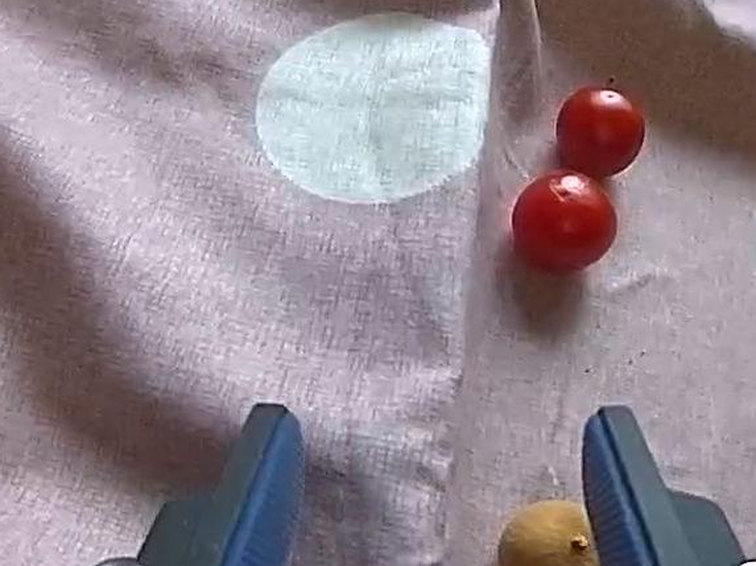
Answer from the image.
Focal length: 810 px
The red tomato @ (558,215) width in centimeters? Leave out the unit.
2.9
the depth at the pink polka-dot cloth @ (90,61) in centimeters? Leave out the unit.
20.3
